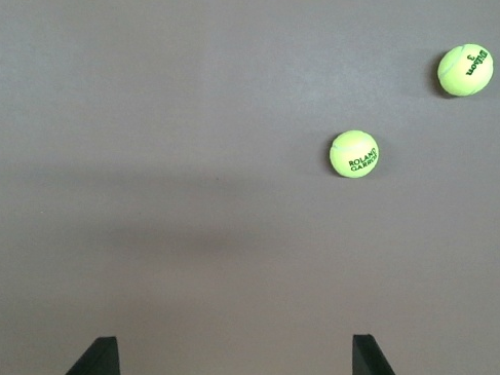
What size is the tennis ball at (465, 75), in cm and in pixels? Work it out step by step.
Real size ≈ 6.8 cm
Endpoints: (465, 44), (465, 96)
Size in the image = 96 − 44 = 52 px
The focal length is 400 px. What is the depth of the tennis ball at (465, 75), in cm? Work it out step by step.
Depth = focal length × real size ÷ size in the image = 400 × 6.8 ÷ 52 = 52.3 cm
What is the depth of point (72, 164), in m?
0.62
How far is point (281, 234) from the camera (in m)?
0.64
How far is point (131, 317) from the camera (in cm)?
67.2
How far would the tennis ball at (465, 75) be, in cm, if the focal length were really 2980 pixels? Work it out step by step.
Depth = focal length × real size ÷ size in the image = 2980 × 6.8 ÷ 52 = 389.7 cm
